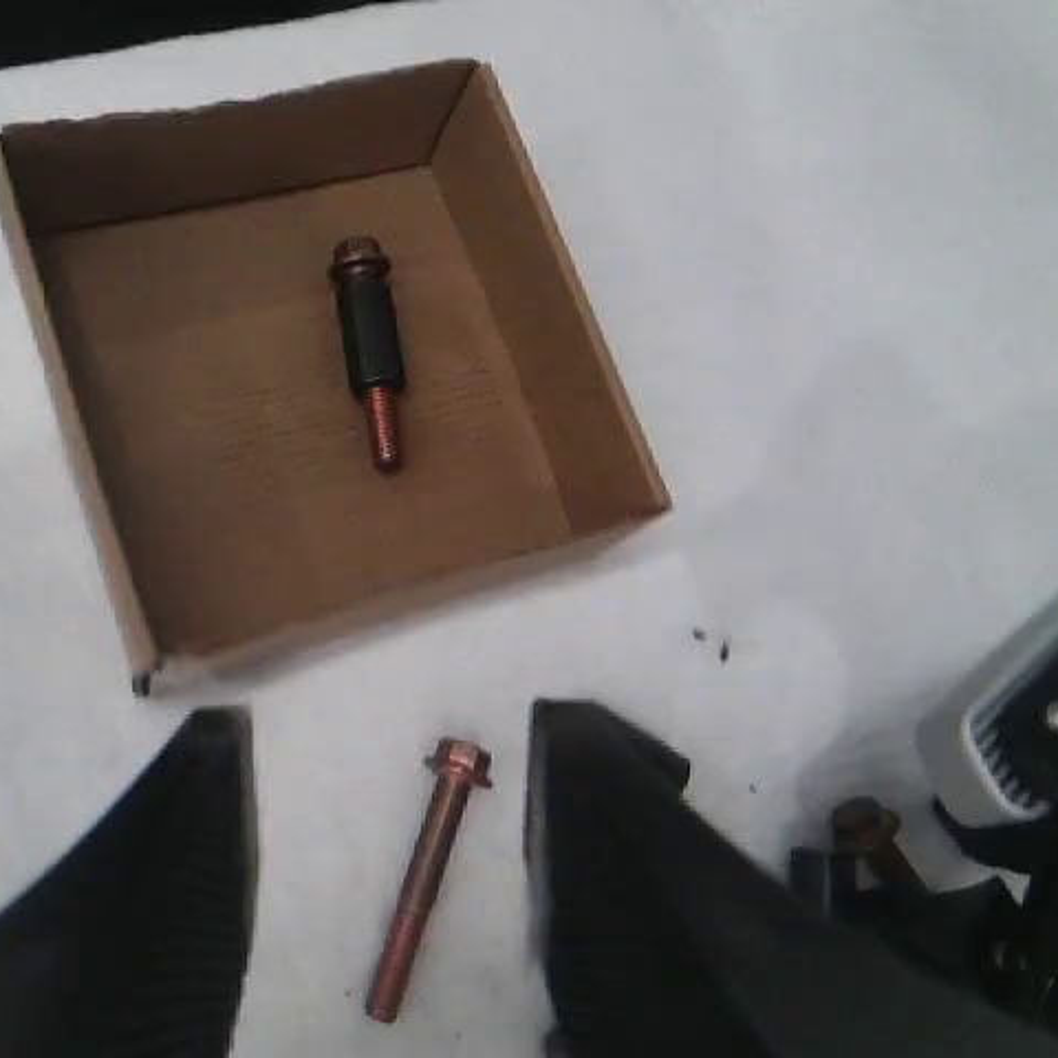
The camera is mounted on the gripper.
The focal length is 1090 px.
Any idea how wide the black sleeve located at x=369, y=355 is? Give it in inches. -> 0.7
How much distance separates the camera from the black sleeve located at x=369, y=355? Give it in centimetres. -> 33.4
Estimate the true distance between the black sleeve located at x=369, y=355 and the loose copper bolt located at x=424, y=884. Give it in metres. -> 0.153
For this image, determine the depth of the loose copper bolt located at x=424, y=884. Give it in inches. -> 11.6
